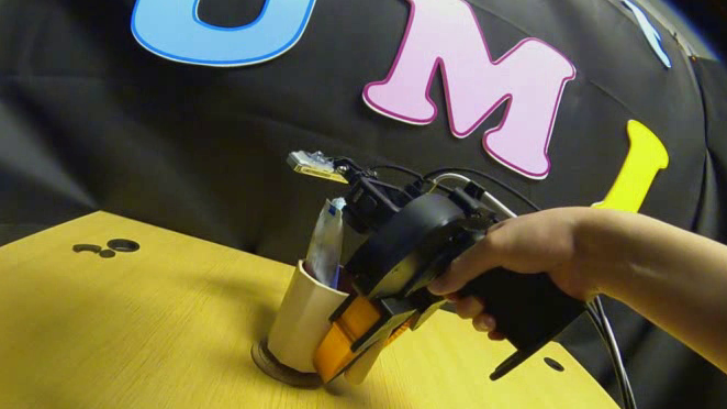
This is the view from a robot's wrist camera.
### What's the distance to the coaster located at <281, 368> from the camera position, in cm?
30

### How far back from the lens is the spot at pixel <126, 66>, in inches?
17

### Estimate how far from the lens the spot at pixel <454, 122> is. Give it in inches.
22

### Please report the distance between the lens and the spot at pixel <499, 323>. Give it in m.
0.24

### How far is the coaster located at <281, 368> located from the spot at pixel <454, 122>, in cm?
47

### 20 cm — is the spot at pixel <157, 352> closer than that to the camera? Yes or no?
no

